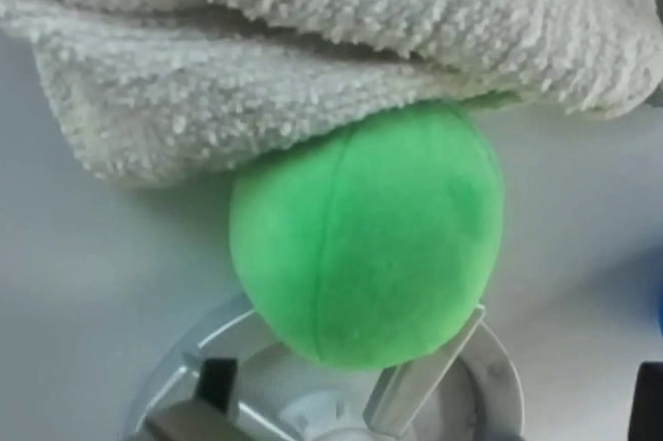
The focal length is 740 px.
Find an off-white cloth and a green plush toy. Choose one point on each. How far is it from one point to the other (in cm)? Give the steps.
Off-white cloth: pixel (227, 30), depth ≈ 14.3 cm
Green plush toy: pixel (365, 211), depth ≈ 14.9 cm
Offset across the image ≈ 4.4 cm
Depth offset = 14.9 - 14.3 = 0.6 cm
Total distance = sqrt(offset across the image^2 + depth offset^2) = sqrt(4.4^2 + 0.6^2) = 4.4 cm
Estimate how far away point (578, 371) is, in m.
0.255
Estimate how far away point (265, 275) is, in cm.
16.1
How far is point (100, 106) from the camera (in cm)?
15.2
